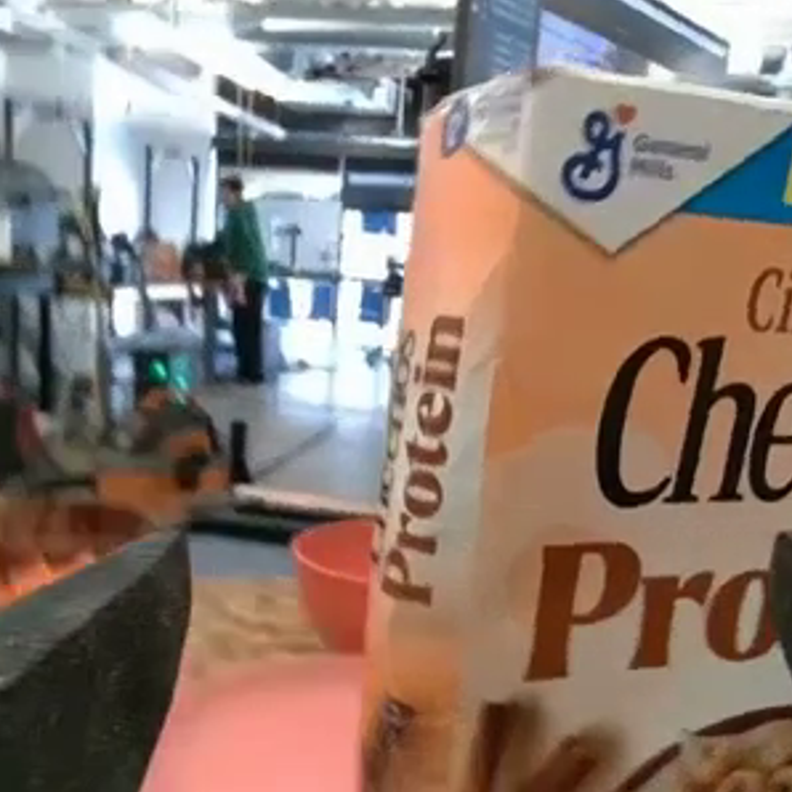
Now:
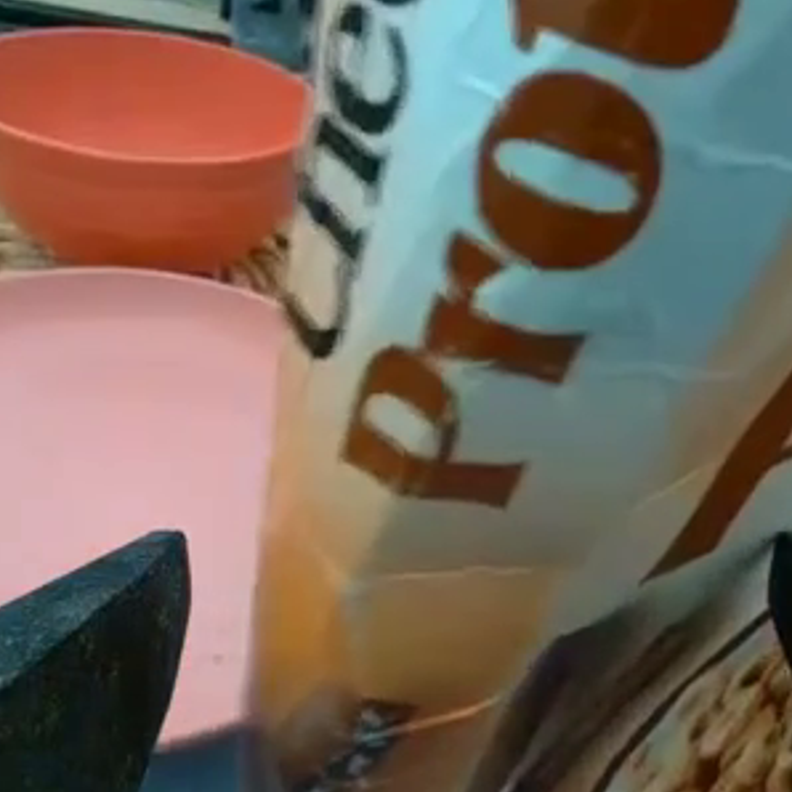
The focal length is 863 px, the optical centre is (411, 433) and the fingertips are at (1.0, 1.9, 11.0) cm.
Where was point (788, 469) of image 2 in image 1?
[587, 631]
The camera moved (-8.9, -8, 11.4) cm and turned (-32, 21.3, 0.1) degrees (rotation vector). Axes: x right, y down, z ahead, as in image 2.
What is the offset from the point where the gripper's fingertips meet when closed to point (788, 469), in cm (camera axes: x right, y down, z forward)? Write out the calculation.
In image 1: (587, 631)
Lens distortion: small
Without the rotation = (587, 631) rotated by (32, -21.3, -0.1) degrees = (254, 129)
Disparity in x = 254 - 788 = -534 px
Pixels from centre = 254 - 411 = -157 px
Depth = (focal length * move right - pixels from centre * move ahead) / disparity = (863 * (-8.9) - (-157) * 11.4) / (-534) = (-7680.7 - (-1789.8)) / (-534) = -5890.9 / (-534) = 11.0 cm
Right of the camera = (x - centre x) * depth / focal length = (788 - 411) * 11.0 / 863 = 4.8 cm
Down from the camera = (y - centre y) * depth / focal length = (469 - 433) * 11.0 / 863 = 0.5 cm
From the fingertips = (right, down, depth) - fingertips = (4.8, 0.5, 11.0) - (1.0, 1.9, 11.0) = (3.8, -1.4, 0.0) cm
Between the fingers? maybe
